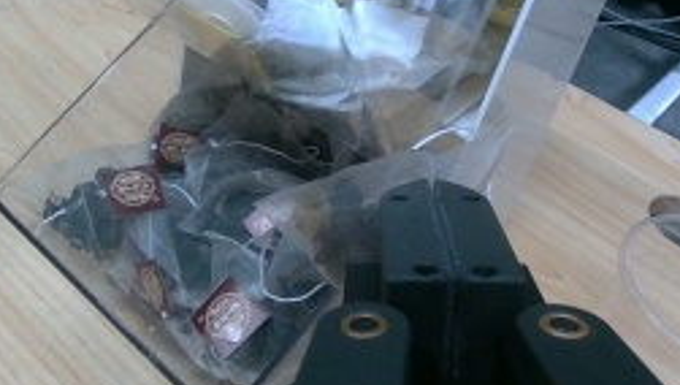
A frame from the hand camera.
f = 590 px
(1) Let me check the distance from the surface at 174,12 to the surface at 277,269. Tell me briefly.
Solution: The 3D distance between the surface at 174,12 and the surface at 277,269 comes to 87mm.
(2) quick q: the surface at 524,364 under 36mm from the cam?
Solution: no
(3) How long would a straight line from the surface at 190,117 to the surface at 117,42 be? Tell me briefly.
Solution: The segment joining the surface at 190,117 and the surface at 117,42 has a length of 231mm.
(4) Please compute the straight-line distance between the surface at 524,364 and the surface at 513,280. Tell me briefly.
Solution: The surface at 524,364 and the surface at 513,280 are 14mm apart.
